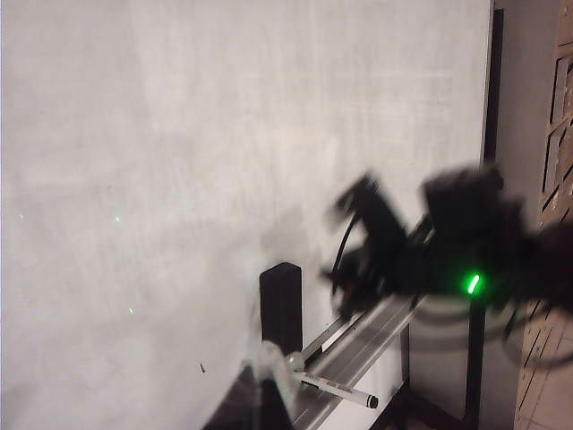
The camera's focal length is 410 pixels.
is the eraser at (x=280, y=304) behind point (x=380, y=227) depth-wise yes
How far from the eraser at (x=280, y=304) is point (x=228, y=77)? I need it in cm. 26.1 centimetres
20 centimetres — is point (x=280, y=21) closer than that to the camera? no
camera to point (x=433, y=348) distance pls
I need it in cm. 130.4 centimetres
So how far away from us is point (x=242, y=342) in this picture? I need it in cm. 46.9 centimetres
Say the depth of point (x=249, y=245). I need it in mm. 447 millimetres
